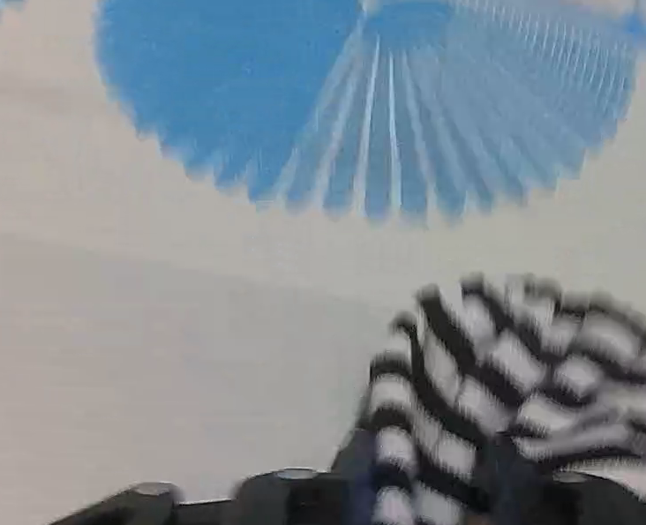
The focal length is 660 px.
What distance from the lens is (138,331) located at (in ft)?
0.704

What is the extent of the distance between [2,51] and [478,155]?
0.735 ft

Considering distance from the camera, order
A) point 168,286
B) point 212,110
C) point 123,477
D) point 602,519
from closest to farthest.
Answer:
point 602,519
point 123,477
point 168,286
point 212,110

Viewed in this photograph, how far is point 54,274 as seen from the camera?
221 millimetres

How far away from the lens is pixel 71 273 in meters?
0.223

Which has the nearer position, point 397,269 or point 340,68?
point 397,269

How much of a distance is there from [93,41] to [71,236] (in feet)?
0.342

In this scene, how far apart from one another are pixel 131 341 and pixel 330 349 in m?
0.067

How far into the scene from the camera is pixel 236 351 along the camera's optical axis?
0.703ft

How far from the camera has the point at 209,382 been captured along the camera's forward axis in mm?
208

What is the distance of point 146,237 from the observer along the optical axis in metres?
0.232

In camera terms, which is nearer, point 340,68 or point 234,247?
point 234,247

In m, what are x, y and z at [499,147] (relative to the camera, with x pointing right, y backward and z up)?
(0.073, -0.269, 0.049)

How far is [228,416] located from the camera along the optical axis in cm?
20.3

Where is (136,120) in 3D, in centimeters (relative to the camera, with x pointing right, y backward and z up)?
(-7.7, -25.7, 5.7)

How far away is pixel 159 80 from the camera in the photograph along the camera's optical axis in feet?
0.881

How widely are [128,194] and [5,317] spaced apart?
2.54 inches

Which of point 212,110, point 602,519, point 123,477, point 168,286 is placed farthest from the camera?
point 212,110

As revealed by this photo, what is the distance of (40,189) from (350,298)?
127 mm

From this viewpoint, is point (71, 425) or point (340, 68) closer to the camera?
point (71, 425)

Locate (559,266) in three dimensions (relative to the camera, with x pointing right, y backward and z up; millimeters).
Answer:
(90, -242, -1)

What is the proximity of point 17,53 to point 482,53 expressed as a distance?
22.0cm

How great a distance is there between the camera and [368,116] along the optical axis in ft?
0.883
